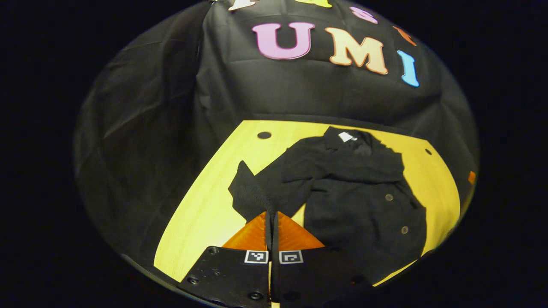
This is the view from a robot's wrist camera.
Distance of the yellow desk at (205, 213) from the lens? Measure in inches. A rough figure will do. Leave out the unit.
9
What's the spatial distance between the spot at pixel (185, 175) and the spot at pixel (344, 138)? Measure in inches. A rough figure will do. Leave out the unit.
27
depth of the spot at pixel (173, 102)
Measure in inches. A rough figure will do. Leave out the unit.
16
